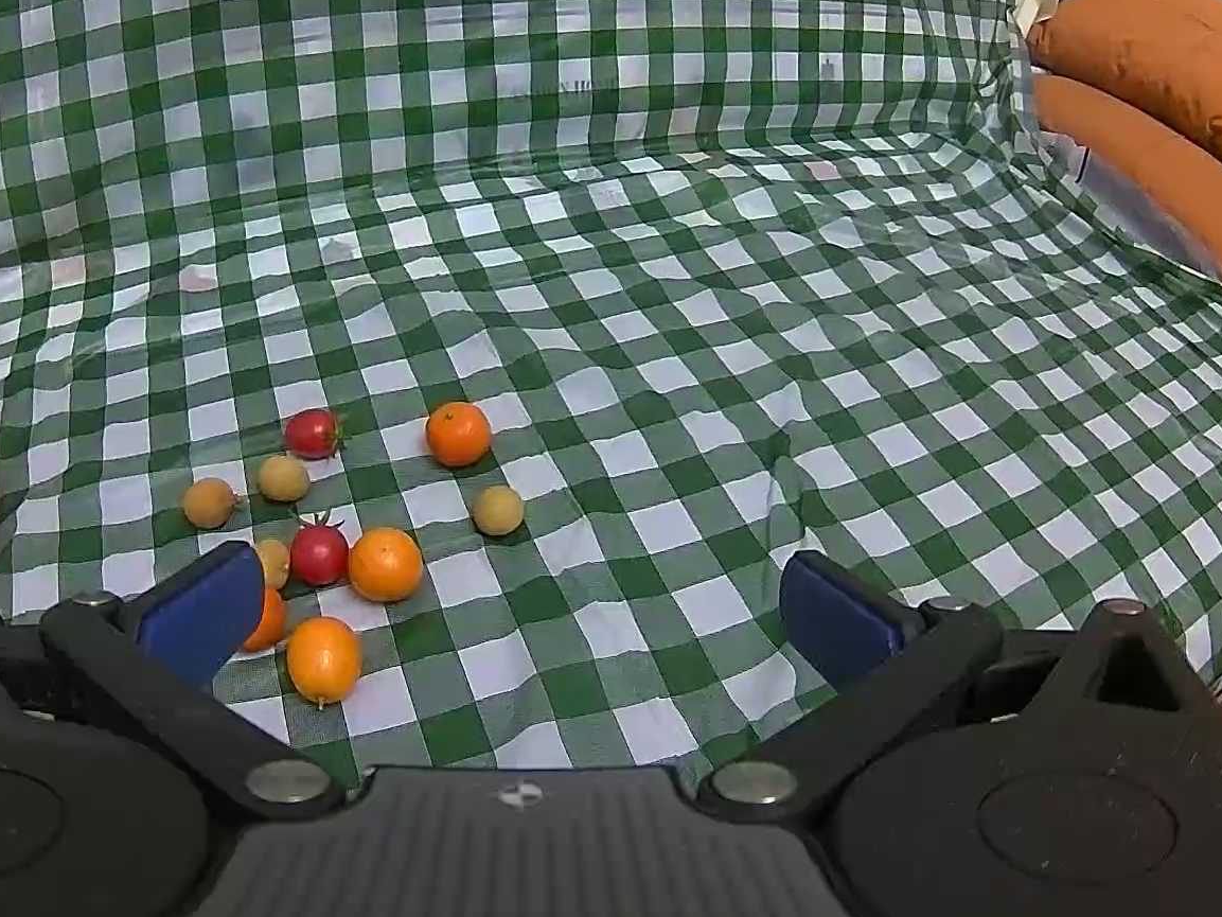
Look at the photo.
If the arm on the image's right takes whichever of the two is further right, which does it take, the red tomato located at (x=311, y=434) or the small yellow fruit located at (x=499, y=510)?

The small yellow fruit.

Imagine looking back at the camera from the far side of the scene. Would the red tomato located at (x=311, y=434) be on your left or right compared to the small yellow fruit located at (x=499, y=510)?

Right.

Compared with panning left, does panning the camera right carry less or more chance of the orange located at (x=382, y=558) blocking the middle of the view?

Less.

